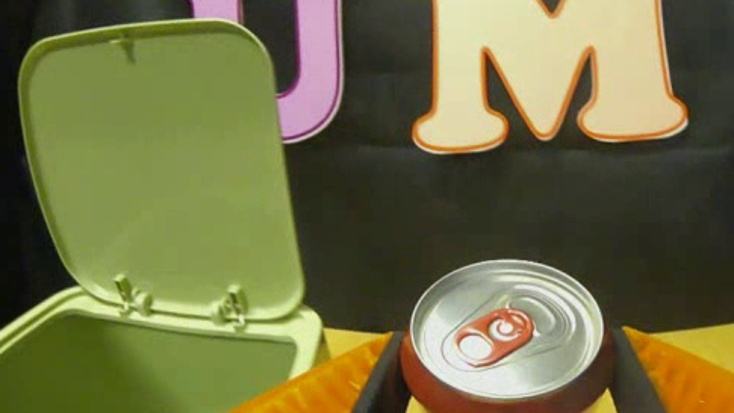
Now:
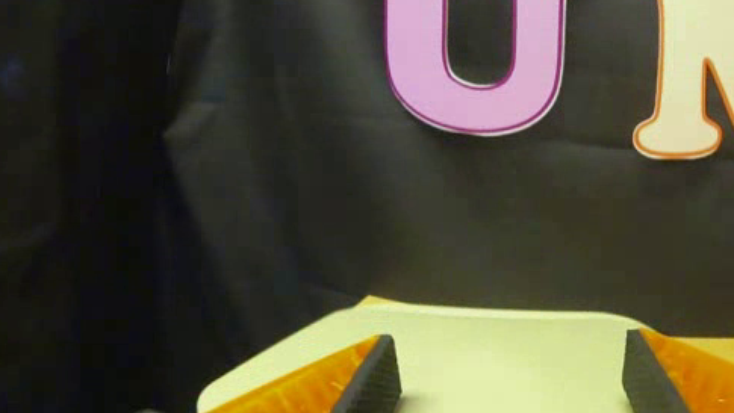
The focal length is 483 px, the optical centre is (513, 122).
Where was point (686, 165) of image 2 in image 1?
[478, 159]
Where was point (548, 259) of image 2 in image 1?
[359, 263]
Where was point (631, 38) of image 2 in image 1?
[417, 34]
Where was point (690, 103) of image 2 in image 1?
[470, 94]
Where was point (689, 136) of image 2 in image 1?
[472, 129]
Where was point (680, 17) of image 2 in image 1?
[454, 8]
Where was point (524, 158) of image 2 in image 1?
[325, 163]
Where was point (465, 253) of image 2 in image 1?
hidden
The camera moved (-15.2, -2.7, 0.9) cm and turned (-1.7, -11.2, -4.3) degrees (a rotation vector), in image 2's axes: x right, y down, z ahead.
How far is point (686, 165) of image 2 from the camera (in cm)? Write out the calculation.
Same point in image 1: (478, 159)
Lens distortion: too large to triangulate
Depth ≈ 59.1 cm
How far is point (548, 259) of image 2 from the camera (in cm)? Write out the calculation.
Same point in image 1: (359, 263)
Lens distortion: too large to triangulate
Depth ≈ 65.2 cm
